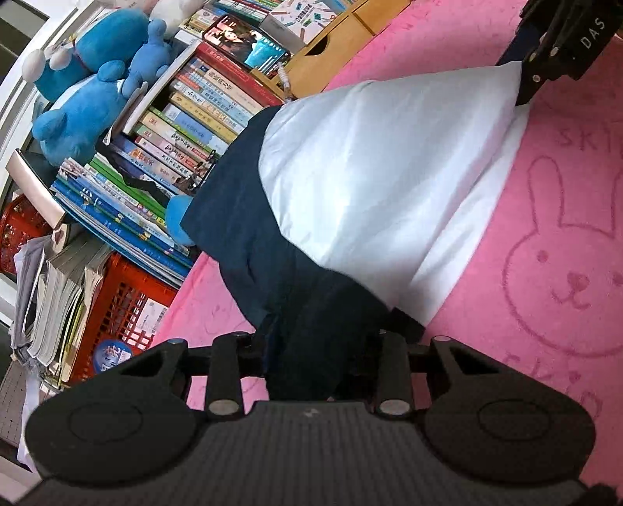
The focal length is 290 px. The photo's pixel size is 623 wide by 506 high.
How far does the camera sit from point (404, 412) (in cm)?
5.7

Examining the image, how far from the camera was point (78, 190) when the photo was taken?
0.328m

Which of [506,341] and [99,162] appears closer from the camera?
[506,341]

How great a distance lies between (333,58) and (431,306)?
0.491m

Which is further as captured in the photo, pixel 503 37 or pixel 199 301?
pixel 199 301

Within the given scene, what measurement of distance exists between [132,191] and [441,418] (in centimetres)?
46.7

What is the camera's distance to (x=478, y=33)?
0.222 metres

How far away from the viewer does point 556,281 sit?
3.51 inches

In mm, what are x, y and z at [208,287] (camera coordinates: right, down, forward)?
(-132, 45, 362)

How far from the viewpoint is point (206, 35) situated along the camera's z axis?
0.389 meters

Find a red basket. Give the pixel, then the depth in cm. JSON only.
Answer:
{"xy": [125, 308], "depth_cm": 38.8}

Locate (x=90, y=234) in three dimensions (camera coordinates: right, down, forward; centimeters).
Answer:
(-36.6, -3.1, 38.4)

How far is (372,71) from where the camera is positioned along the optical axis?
1.182ft

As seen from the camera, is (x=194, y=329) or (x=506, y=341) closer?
(x=506, y=341)

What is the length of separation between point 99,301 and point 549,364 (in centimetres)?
50.3

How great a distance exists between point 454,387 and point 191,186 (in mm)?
457

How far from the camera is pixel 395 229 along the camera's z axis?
0.453 feet

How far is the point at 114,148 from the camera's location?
0.362 m
